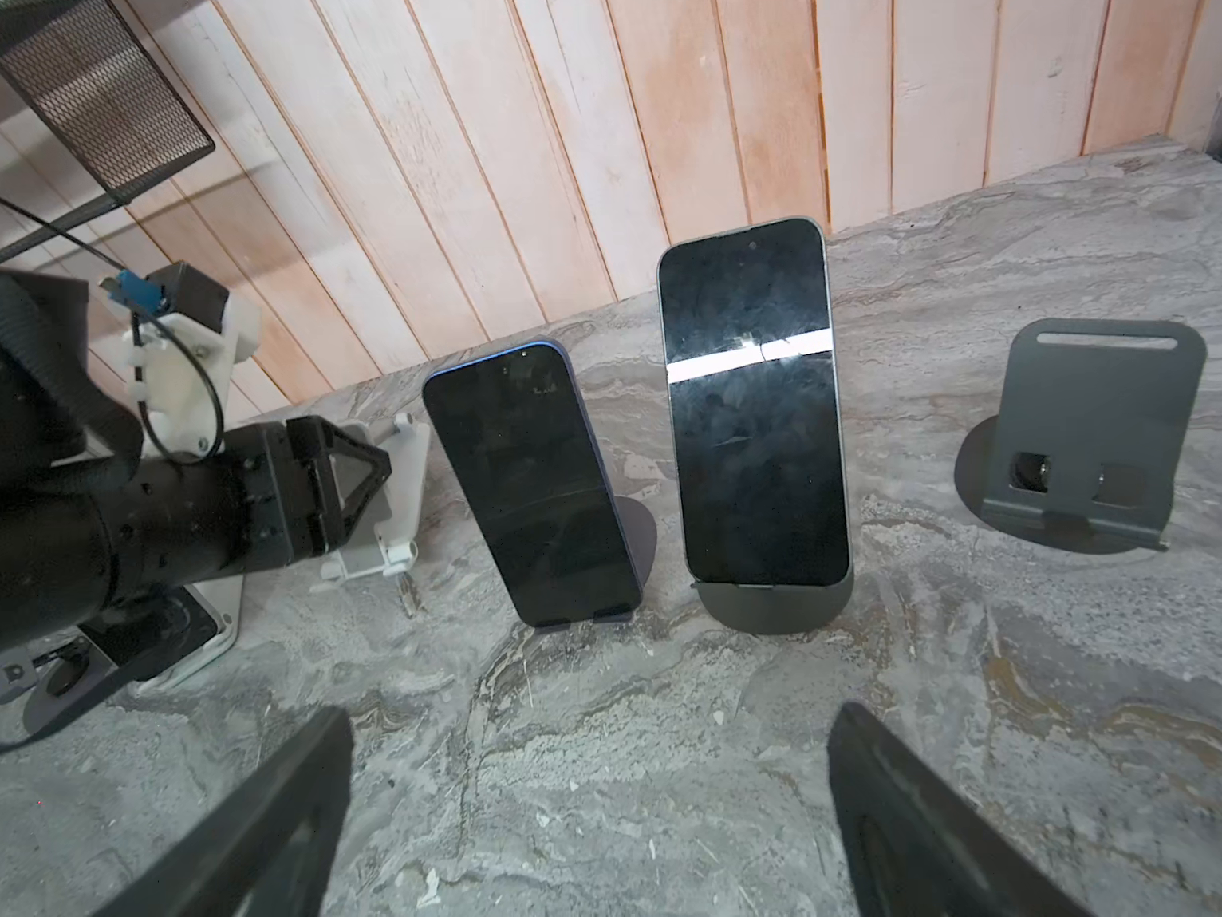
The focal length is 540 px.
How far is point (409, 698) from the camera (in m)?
0.32
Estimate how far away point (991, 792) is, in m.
0.20
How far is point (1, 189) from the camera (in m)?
0.52
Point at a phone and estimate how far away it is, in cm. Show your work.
Position in the image: (745, 306)
Endpoints: (670, 415), (836, 399)
Span in the image = √((836 - 670)² + (415 - 399)²) = 167 px
Physical span ≈ 7.0 cm
Distance = focal length × physical span / span in the image = 540 × 7.0 / 167 = 22.6 cm
